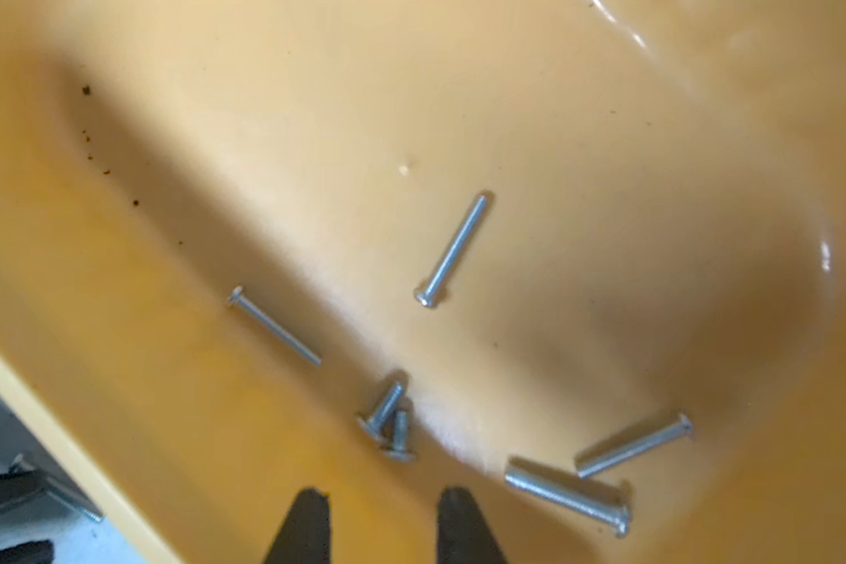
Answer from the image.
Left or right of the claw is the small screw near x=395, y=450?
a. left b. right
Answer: b. right
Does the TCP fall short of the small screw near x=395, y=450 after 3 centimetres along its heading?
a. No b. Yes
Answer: b. Yes
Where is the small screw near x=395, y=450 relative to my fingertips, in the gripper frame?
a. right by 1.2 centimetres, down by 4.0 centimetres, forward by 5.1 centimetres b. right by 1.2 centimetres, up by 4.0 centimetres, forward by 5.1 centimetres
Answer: a. right by 1.2 centimetres, down by 4.0 centimetres, forward by 5.1 centimetres
